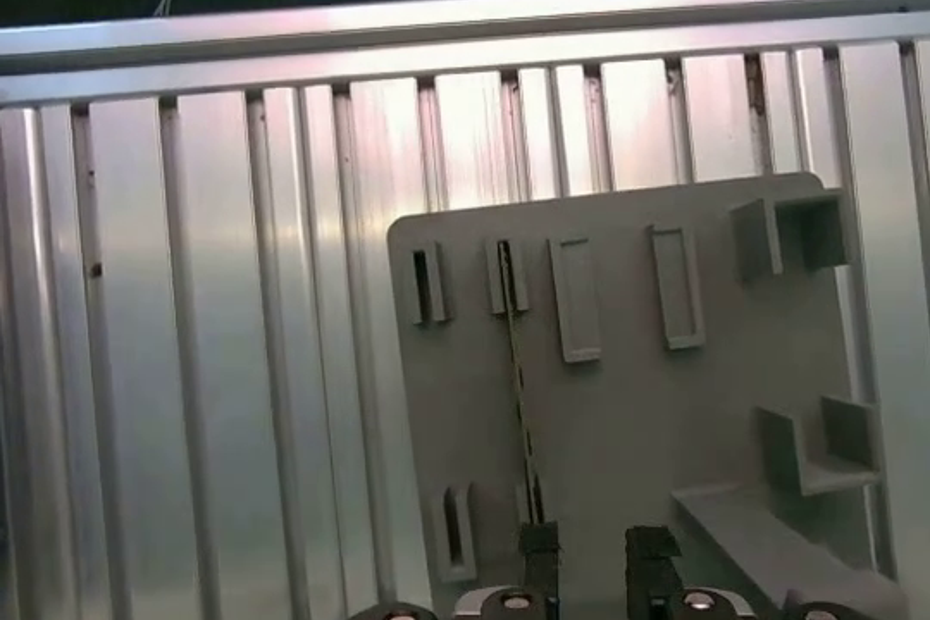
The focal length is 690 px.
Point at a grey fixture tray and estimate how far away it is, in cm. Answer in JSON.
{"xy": [679, 319], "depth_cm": 30.9}
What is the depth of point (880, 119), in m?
0.336
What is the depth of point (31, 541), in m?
0.304
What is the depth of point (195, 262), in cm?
31.3
